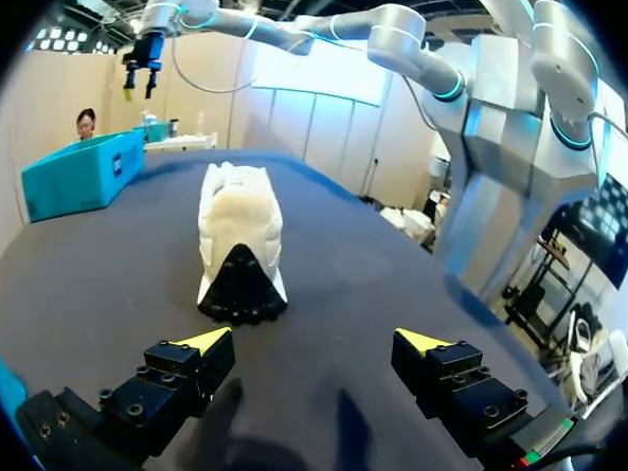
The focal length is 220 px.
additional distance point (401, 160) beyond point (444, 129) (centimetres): 196.2
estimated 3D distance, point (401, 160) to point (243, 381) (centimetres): 281.6
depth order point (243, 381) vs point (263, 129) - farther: point (263, 129)
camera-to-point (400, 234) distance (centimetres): 46.0
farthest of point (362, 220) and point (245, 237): point (362, 220)
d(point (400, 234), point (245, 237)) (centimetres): 37.9
